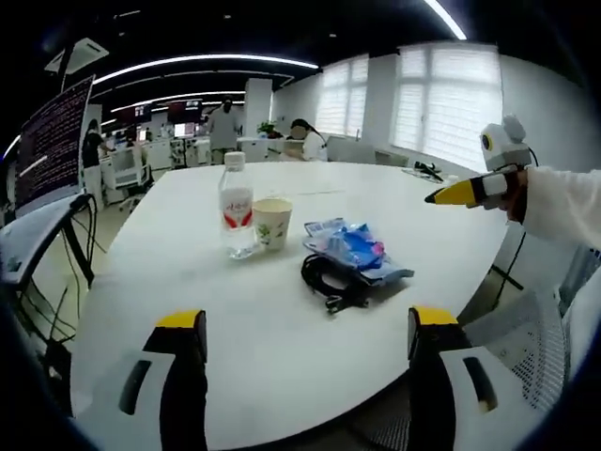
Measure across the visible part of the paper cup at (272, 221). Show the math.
Real size ≈ 10.4 cm
Edge pixels: (272, 196), (272, 250)
Size in pixels = 250 - 196 = 54 px
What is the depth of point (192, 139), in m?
2.922
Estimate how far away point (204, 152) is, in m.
3.069
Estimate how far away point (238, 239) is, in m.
0.316
